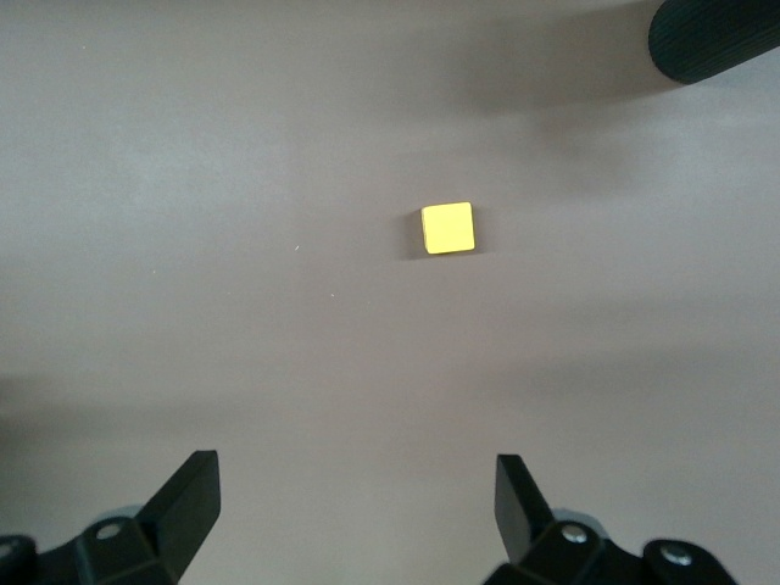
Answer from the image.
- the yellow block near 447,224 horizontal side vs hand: right
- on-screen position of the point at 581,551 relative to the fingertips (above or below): below
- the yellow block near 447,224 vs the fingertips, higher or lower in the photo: higher
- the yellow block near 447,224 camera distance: 49.1 cm
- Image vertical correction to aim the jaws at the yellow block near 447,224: up
